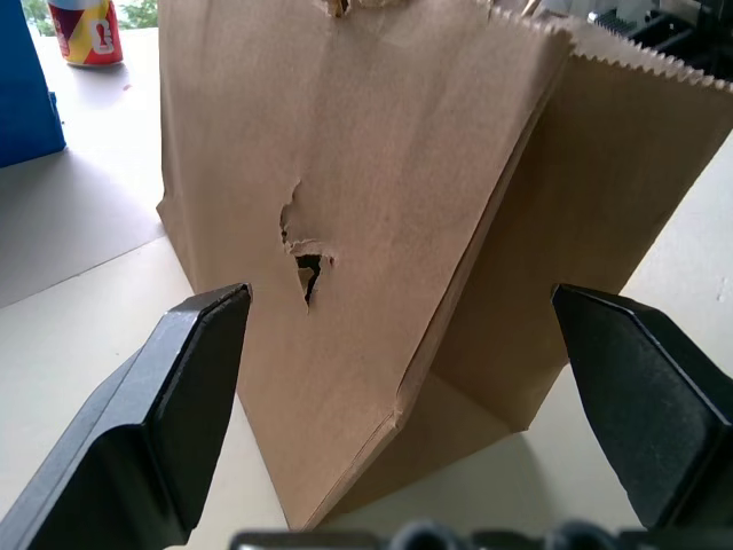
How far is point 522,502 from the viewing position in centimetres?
15.4

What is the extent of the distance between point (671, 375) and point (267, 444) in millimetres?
123

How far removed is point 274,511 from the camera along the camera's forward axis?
0.459 feet

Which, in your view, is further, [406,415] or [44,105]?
[44,105]

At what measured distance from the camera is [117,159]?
11.72 inches

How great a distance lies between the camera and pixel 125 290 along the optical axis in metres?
0.209

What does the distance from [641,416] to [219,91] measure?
149 mm

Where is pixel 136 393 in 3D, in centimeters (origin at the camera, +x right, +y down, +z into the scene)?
(-3.2, 1.6, 6.2)

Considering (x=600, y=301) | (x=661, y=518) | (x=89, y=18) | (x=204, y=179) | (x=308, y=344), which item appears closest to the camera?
(x=661, y=518)

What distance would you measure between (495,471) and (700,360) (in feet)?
0.354

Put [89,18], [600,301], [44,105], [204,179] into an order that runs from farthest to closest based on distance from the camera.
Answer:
[89,18] > [44,105] > [204,179] > [600,301]

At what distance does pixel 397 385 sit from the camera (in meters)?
0.097

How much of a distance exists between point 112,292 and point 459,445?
16.6 centimetres

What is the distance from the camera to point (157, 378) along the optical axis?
6.4 cm

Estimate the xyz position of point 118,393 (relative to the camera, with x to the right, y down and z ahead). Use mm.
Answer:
(-35, 16, 63)

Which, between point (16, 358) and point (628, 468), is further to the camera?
point (16, 358)

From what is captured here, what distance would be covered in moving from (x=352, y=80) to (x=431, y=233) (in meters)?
0.042

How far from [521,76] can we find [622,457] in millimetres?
65

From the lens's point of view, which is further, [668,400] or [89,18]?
[89,18]

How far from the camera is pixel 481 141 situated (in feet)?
0.242

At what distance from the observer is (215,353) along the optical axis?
0.259 ft

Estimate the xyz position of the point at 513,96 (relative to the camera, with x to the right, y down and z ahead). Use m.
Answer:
(0.022, -0.028, 0.068)

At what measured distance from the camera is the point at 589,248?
10.7 cm
